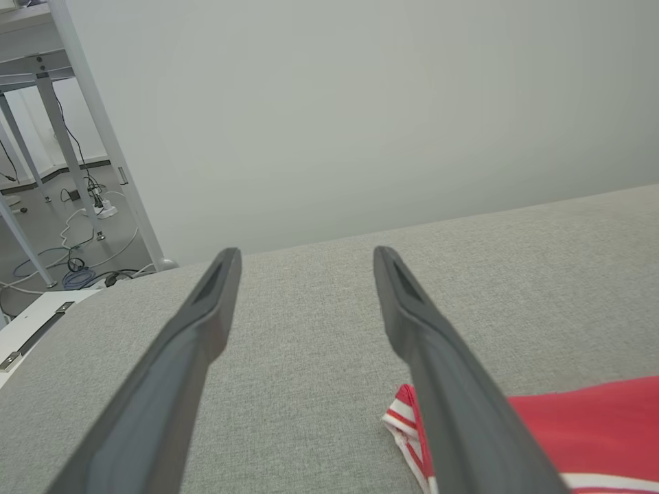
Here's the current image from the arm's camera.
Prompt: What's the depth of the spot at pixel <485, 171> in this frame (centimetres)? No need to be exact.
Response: 70cm

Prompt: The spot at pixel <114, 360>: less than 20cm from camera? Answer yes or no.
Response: No

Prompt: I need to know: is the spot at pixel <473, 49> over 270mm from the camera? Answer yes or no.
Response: Yes

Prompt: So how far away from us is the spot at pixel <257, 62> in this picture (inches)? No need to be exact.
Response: 21in

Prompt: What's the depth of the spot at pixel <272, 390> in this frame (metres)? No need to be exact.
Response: 0.26m

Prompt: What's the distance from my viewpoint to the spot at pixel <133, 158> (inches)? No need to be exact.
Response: 23in

